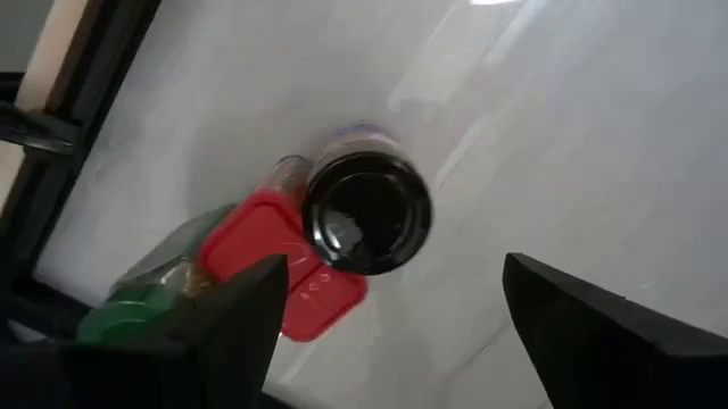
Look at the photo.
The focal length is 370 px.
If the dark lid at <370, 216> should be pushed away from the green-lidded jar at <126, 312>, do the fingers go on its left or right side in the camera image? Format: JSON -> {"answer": "left"}
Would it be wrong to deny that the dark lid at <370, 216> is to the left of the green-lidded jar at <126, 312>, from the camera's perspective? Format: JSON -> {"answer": "no"}
